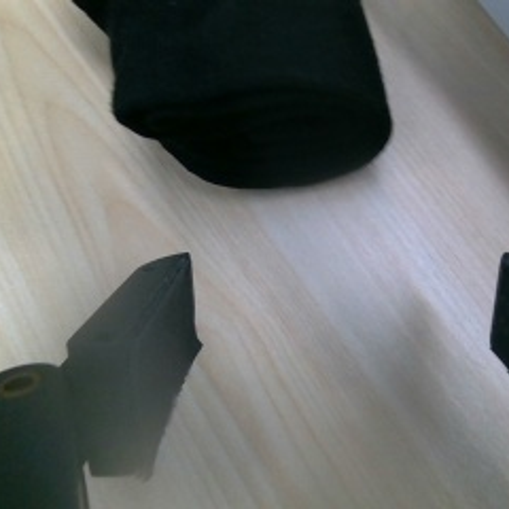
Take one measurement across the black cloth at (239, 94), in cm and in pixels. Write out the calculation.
Physical size ≈ 6.9 cm
Edges: (115, 94), (384, 94)
Apparent size = 384 - 115 = 269 px
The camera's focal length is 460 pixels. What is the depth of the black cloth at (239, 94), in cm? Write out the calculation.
Distance from the camera = focal length × physical size / apparent size = 460 × 6.9 / 269 = 11.8 cm
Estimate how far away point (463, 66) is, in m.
0.155
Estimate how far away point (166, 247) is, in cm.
14.7
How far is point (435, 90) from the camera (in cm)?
15.4
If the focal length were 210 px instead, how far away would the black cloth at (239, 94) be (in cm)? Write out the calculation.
Distance from the camera = focal length × physical size / apparent size = 210 × 6.9 / 269 = 5.4 cm
